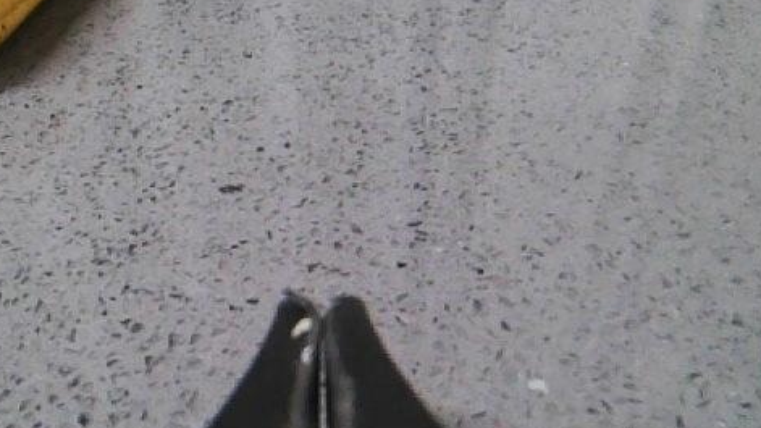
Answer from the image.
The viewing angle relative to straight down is 47°.
